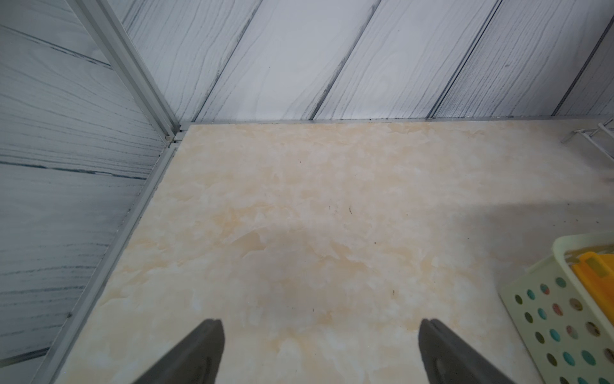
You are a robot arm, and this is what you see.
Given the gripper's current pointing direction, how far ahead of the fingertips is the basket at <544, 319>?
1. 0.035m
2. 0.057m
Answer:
2.
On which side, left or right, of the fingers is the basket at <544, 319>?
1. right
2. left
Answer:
1.
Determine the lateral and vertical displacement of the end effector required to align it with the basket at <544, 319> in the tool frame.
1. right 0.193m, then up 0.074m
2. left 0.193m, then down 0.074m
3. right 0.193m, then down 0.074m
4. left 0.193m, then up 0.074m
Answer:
3.
